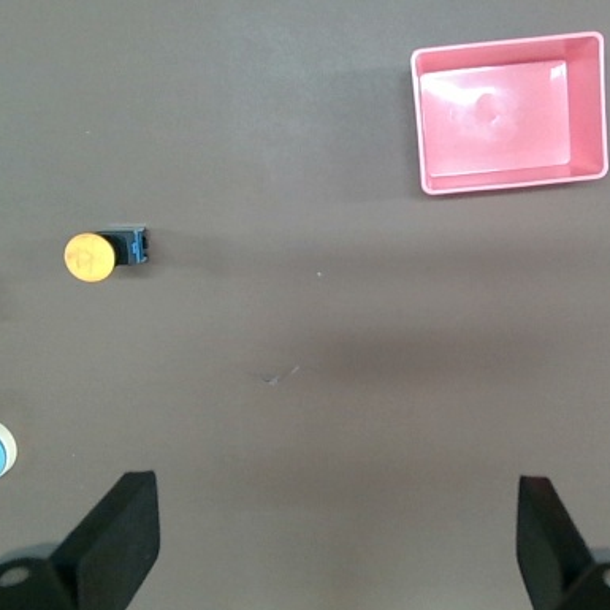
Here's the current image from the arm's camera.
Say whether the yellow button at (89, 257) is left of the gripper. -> yes
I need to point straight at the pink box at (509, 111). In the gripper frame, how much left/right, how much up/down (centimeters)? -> right by 12.3, up by 15.2
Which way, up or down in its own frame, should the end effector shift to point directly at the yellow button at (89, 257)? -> up
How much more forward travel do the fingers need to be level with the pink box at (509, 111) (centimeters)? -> 38.7
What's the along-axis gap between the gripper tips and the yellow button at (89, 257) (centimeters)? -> 32.3
